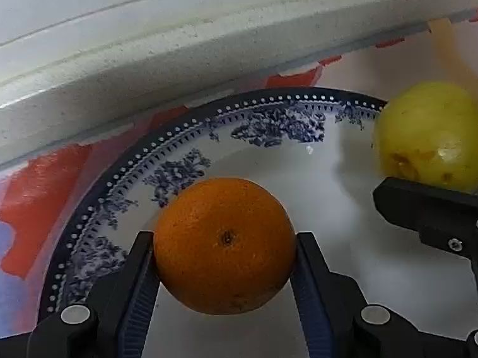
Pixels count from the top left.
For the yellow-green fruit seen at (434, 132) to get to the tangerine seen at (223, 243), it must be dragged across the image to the left.
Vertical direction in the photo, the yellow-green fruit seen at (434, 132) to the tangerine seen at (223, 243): down.
